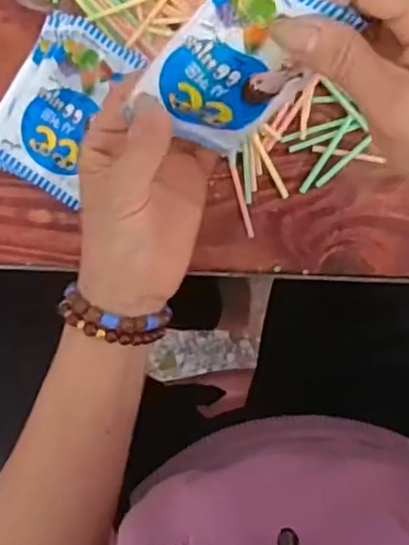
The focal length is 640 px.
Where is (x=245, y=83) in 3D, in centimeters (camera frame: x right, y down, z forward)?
(1.9, -8.7, 29.6)

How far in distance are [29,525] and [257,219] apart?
0.773ft

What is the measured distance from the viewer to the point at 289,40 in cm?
26.7

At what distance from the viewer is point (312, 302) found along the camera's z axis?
1.997 feet

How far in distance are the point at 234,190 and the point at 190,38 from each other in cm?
16.5

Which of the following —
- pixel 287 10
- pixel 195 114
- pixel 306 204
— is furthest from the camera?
pixel 306 204

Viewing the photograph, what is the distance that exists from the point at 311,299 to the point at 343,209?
176 mm

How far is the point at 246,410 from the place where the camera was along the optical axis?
0.623 m

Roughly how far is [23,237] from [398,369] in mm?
359

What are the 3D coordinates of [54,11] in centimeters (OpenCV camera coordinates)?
(-9.8, -17.0, 40.8)

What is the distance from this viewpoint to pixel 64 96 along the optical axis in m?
0.406

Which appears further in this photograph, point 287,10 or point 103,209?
point 103,209

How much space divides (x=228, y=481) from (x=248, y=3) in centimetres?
24.0

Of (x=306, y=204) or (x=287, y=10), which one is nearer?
(x=287, y=10)

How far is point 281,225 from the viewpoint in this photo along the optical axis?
1.456 feet

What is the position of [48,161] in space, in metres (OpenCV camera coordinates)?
(-0.100, -0.071, 0.405)

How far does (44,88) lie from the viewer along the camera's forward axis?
400 mm

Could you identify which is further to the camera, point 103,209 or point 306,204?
point 306,204

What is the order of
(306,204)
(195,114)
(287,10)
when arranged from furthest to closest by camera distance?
1. (306,204)
2. (195,114)
3. (287,10)

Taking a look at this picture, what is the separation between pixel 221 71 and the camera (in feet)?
0.950

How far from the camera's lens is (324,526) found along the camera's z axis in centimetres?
30.2

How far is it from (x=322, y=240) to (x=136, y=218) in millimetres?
166

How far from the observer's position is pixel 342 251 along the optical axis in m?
0.452
